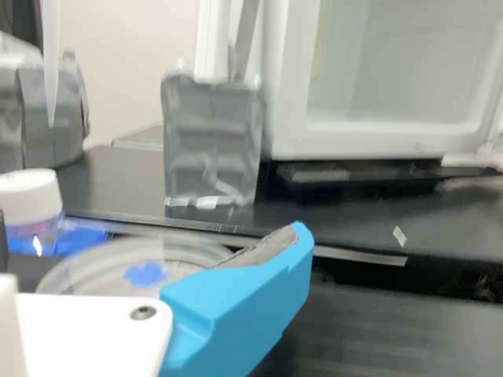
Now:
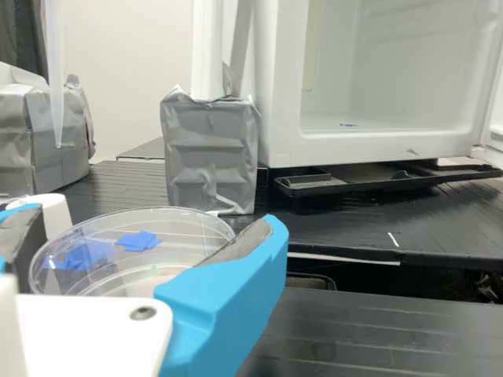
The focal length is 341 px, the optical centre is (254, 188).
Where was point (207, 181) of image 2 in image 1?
[207, 169]
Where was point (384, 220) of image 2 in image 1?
[388, 217]
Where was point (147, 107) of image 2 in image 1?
[145, 91]
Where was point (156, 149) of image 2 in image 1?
[155, 133]
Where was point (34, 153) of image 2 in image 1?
[25, 130]
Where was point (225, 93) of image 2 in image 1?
[230, 76]
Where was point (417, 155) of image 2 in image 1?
[422, 153]
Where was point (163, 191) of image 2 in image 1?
[161, 176]
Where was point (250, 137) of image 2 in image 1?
[254, 124]
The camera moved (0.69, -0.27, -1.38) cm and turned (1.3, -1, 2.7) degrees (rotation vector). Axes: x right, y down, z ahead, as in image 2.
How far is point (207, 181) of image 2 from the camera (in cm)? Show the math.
Match in image 1: (207, 169)
Lens distortion: small
Corrected for the turn = (207, 169) rotated by (-1.3, 1, -2.7) degrees = (212, 179)
Parallax in x = 212 - 207 = 5 px, too small to triangulate
Depth ≈ 33.9 cm
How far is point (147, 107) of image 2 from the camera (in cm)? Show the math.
Match in image 1: (145, 91)
Lens distortion: small
Corrected for the turn = (145, 91) rotated by (-1.3, 1, -2.7) degrees = (148, 105)
Parallax in y = 105 - 107 = -2 px, too small to triangulate
Depth ≈ 93.8 cm
